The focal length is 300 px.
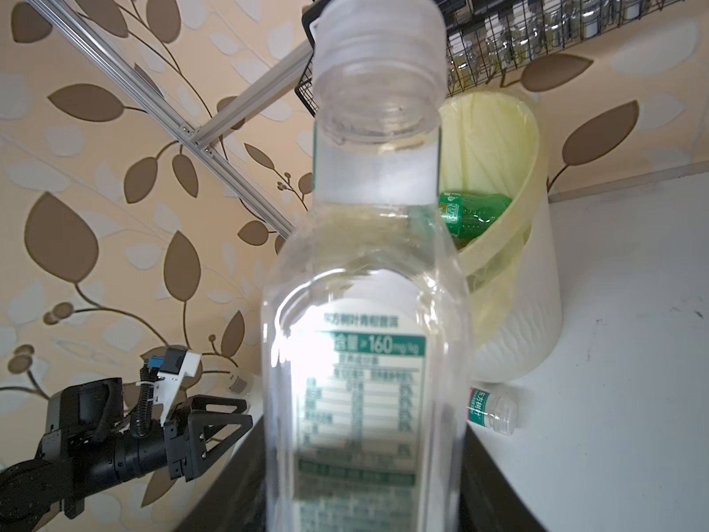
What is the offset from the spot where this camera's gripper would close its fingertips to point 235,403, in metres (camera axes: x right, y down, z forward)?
(-0.196, 0.163, 0.402)

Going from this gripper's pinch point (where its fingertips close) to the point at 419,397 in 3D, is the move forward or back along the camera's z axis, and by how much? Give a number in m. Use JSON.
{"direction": "back", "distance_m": 0.030}

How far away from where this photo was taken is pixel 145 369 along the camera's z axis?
0.413 meters

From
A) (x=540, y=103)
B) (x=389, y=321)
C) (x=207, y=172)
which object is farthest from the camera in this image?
(x=207, y=172)

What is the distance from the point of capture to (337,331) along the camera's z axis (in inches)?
2.63

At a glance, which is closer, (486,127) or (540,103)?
(486,127)

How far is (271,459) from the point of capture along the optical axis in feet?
0.246

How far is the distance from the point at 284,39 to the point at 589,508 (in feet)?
2.378

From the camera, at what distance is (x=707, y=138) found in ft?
1.383

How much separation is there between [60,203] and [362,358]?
73.8 cm

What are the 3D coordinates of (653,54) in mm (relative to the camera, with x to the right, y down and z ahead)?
(384, -255, 370)

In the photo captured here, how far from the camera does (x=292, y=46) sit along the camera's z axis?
493 mm

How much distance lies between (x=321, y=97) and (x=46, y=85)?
2.545 ft

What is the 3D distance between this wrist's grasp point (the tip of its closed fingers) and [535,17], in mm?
336

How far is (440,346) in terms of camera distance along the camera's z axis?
0.067 meters

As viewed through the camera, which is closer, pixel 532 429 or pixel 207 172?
pixel 532 429

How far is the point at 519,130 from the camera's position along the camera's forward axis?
304 millimetres

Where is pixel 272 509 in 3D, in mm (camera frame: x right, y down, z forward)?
(-20, 55, 74)

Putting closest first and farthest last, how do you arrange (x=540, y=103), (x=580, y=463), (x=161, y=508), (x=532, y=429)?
(x=580, y=463)
(x=532, y=429)
(x=540, y=103)
(x=161, y=508)

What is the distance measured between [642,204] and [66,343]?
99.3 centimetres

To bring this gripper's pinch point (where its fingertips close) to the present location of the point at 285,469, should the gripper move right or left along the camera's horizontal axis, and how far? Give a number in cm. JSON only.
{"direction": "left", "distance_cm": 1.7}

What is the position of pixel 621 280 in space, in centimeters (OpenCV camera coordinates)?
(37.9, 1.9, 41.7)

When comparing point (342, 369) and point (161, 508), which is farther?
point (161, 508)

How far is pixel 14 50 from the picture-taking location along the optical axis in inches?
20.57

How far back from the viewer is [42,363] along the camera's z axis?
0.519 m

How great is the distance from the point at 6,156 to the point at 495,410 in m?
0.849

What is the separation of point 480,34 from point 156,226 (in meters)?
0.699
